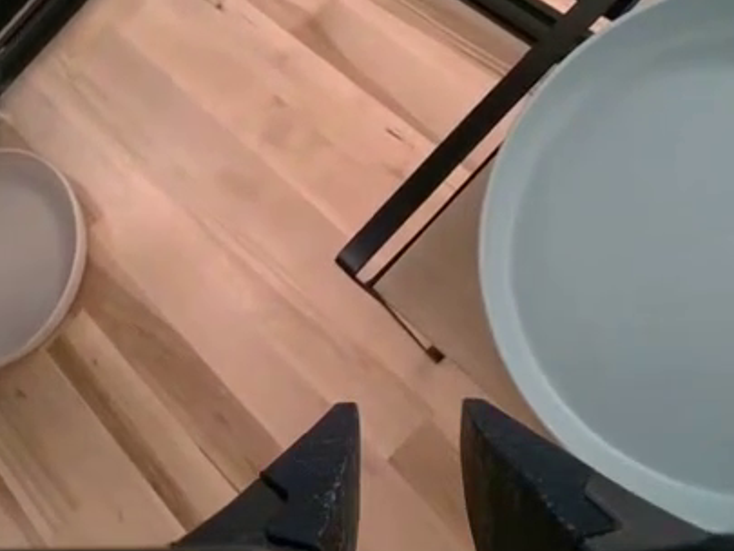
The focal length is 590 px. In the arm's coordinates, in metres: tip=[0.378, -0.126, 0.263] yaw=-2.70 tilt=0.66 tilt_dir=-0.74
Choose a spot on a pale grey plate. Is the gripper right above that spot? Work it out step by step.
Pale grey plate: at (707, 270)
Going straight down, the gripper lands at: (494, 459)
Offset right in the image ≈ 0.089 m
Offset up in the image ≈ 0.064 m
Image right, in the arm's axes = (cos(yaw), sin(yaw)) = (cos(-2.70), sin(-2.70)) = (-0.904, -0.427)
Image up, in the arm's axes = (-sin(yaw), cos(yaw)) = (0.427, -0.904)
Move = offset right * image right + offset up * image up = 0.089 * (-0.904, -0.427) + 0.064 * (0.427, -0.904) = (-0.053, -0.096) m
New position = tip + move = (0.378, -0.126) + (-0.053, -0.096) = (0.325, -0.222) m
Length of the move = sqrt((-0.053)^2 + (-0.096)^2) = 0.110 m
Lined up (within 0.02 m)? 0.110 >= 0.02, so no
